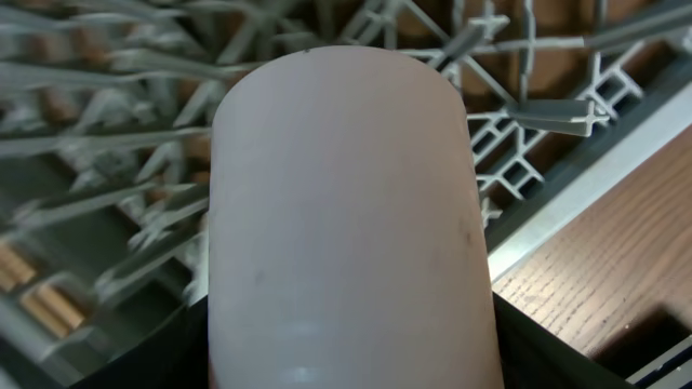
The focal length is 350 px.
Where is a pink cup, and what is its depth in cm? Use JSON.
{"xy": [346, 216], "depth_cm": 6.6}
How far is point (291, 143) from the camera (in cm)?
7.1
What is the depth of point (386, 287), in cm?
6.3
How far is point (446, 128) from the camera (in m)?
0.081
